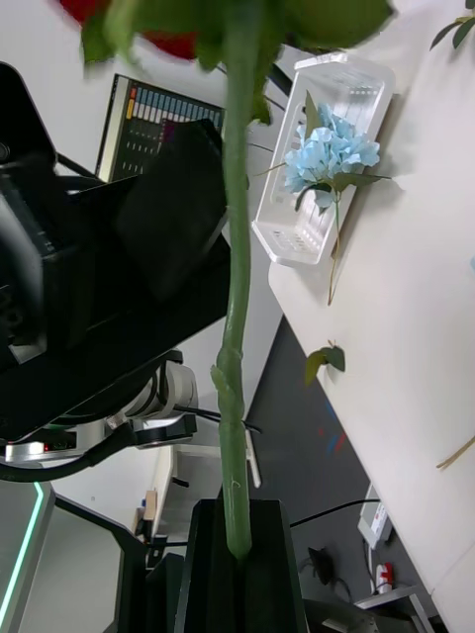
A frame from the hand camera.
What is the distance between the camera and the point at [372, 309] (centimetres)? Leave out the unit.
63.0
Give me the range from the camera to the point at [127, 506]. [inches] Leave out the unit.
145.0
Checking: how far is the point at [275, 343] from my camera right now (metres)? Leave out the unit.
3.098
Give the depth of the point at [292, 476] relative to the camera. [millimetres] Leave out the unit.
2459
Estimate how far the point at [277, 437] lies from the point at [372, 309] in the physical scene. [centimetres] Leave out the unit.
232.0
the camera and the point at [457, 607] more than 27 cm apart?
Yep.
